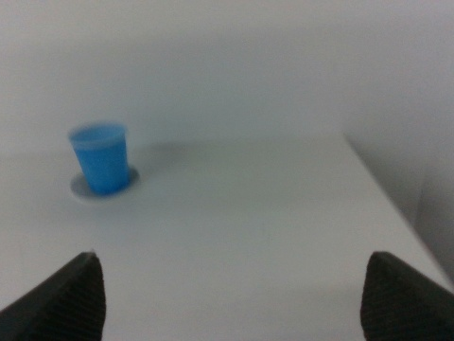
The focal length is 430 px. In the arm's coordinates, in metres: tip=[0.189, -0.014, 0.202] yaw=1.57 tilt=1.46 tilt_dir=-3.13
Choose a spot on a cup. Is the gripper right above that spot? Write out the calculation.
Cup: at (100, 157)
Spot straight below the gripper: below the picture
Error right in the picture ~ -0.149 m
Error up in the picture ~ 0.370 m
Picture right, in the arm's axes = (cos(yaw), sin(yaw)) = (cos(1.57), sin(1.57)) = (0.001, 1.000)
Picture up, in the arm's axes = (-sin(yaw), cos(yaw)) = (-1.000, 0.001)
Move = error right * picture right + error up * picture up = -0.149 * (0.001, 1.000) + 0.370 * (-1.000, 0.001) = (-0.370, -0.149) m
Target = tip + move = (0.189, -0.014) + (-0.370, -0.149) = (-0.181, -0.163) m
Length of the move = sqrt((-0.370)**2 + (-0.149)**2) = 0.399 m
Lined up (within 0.02 m)? 0.399 >= 0.02, so no
